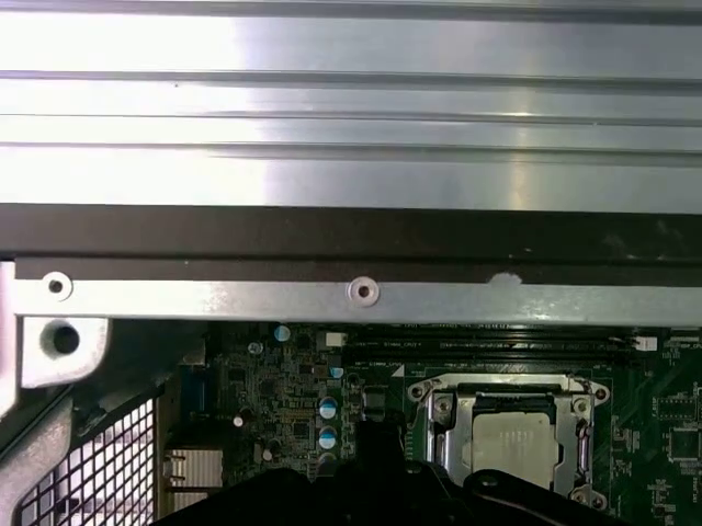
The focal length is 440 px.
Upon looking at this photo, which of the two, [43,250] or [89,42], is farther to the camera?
[89,42]

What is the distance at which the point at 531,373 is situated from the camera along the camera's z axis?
0.725 ft

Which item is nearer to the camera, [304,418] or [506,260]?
[506,260]

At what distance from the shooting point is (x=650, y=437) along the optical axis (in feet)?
0.733

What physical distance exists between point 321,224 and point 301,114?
7.22 inches

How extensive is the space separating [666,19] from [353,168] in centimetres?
18.5

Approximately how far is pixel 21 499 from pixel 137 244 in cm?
6.0

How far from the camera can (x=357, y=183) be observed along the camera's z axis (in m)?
0.239

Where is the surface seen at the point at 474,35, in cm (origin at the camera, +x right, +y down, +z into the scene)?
(6.7, -12.5, 23.1)

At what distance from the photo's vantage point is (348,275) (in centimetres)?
7.1

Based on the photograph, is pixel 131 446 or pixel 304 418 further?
pixel 304 418

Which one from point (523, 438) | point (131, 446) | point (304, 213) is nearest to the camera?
point (304, 213)

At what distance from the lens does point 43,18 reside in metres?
0.231

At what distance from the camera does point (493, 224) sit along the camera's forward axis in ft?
0.228

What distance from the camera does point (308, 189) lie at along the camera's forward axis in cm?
24.0

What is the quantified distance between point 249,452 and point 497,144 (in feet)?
0.694

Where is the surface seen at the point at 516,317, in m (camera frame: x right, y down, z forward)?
(0.027, 0.008, 0.071)

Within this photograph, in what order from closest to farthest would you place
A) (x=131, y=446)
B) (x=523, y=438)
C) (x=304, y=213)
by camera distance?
(x=304, y=213)
(x=131, y=446)
(x=523, y=438)

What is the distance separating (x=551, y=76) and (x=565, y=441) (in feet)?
0.626

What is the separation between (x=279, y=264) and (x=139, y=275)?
23 mm

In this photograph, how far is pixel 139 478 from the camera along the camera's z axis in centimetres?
17.2

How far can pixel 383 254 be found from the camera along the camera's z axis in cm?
7.0

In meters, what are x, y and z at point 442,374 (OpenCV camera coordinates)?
(0.047, 0.054, 0.221)
